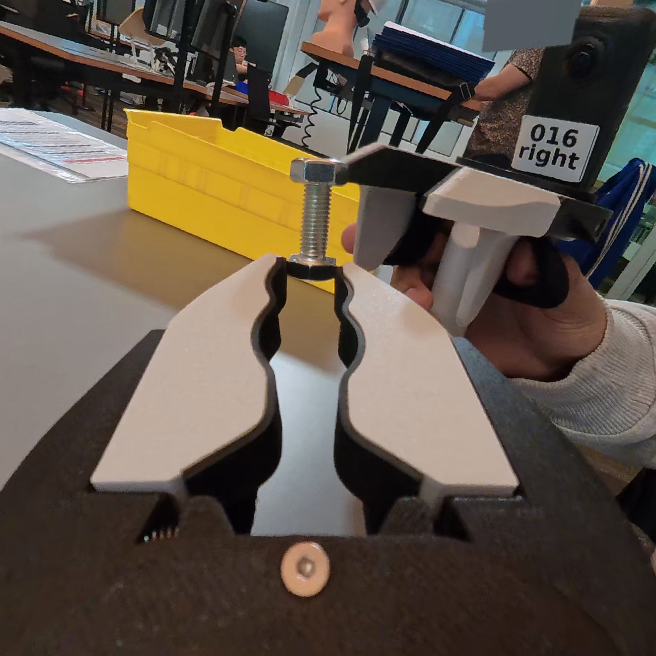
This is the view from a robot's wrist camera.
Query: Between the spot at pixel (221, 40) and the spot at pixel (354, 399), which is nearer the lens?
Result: Looks like the spot at pixel (354, 399).
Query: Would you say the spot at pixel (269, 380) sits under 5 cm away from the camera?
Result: No
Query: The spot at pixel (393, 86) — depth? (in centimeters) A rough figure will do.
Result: 153 cm.
